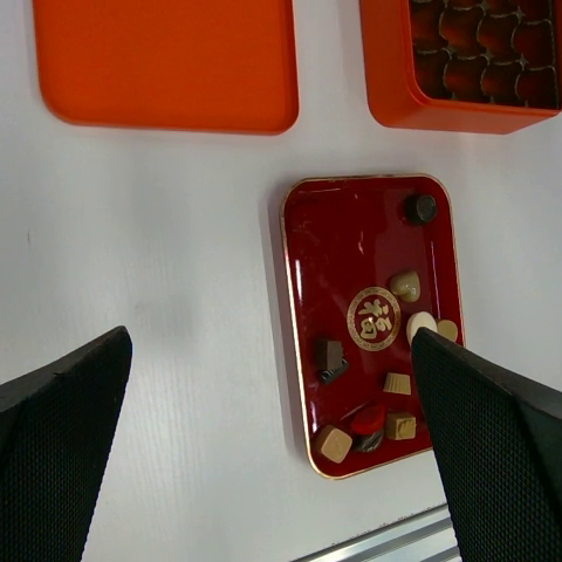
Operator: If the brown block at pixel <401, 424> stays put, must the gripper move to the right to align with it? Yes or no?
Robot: Yes.
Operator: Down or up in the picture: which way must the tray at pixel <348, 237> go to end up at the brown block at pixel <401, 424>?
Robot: Down.
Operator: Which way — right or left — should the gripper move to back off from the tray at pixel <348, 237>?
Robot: Left.
